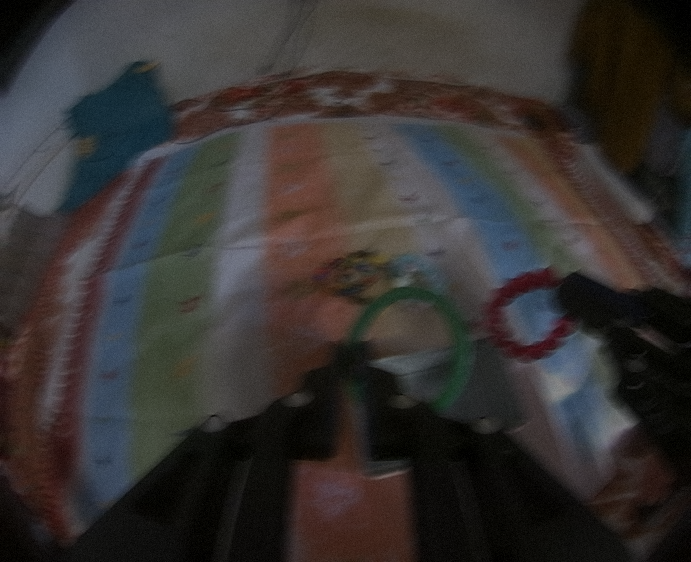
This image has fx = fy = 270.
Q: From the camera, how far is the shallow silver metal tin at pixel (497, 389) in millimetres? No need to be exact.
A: approx. 200 millimetres
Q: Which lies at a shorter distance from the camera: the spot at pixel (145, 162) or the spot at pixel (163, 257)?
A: the spot at pixel (163, 257)
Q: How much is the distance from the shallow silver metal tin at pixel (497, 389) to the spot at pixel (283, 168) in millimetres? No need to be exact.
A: approx. 468 millimetres
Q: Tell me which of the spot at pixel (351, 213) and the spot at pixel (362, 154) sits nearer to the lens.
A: the spot at pixel (351, 213)
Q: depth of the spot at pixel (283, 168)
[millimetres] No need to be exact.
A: approx. 443 millimetres
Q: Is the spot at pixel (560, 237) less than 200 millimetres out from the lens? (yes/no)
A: no
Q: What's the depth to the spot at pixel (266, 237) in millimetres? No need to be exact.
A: approx. 351 millimetres
